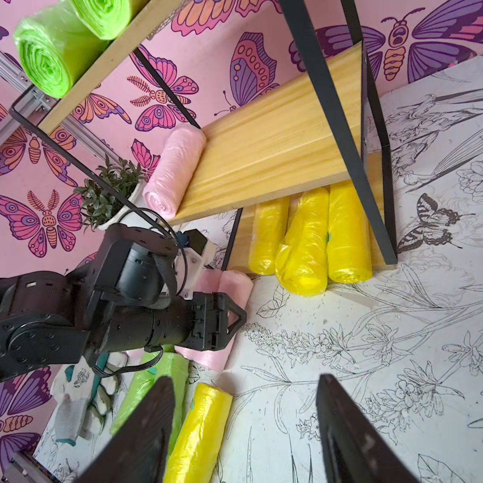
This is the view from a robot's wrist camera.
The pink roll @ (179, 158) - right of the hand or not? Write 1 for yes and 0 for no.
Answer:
0
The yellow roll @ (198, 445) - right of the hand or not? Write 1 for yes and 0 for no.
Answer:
0
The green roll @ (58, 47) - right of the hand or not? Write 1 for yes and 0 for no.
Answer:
0
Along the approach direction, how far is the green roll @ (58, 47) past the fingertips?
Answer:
Approximately 19.7 centimetres.
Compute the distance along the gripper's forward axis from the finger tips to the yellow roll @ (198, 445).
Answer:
Approximately 12.7 centimetres.
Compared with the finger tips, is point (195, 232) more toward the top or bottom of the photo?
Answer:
Top.
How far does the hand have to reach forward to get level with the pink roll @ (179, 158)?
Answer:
Approximately 32.0 centimetres.
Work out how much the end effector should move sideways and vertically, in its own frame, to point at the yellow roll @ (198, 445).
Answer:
5.7 centimetres to the left / 27.1 centimetres down.
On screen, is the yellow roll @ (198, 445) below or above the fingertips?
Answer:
Below.
